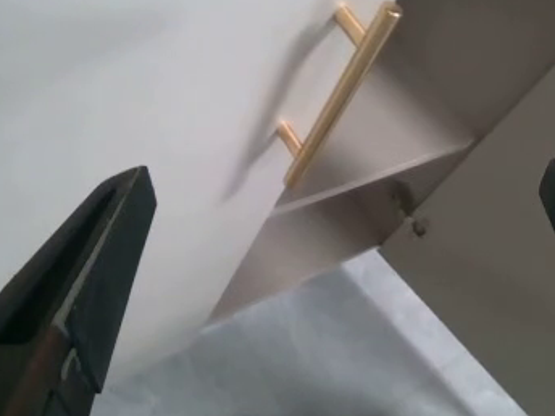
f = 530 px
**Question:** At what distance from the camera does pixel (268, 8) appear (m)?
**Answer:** Roughly 0.265 m from the viewpoint.

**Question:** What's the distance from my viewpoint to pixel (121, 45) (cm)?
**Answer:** Looks like 23.2 cm.

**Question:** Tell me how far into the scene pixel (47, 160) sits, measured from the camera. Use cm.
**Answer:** Looks like 26.8 cm.

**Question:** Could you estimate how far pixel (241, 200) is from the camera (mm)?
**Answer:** Approximately 457 mm.

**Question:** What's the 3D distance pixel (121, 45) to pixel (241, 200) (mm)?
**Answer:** It comes to 237 mm.

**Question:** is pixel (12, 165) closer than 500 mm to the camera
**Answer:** yes

